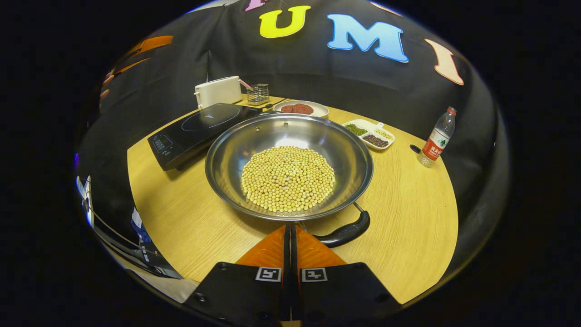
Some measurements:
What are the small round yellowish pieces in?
They are in the wide metal pan.
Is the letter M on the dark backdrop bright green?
No, the letter M is light blue.
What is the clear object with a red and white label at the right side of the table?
It is a plastic bottle.
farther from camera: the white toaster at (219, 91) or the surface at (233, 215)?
The white toaster at (219, 91)
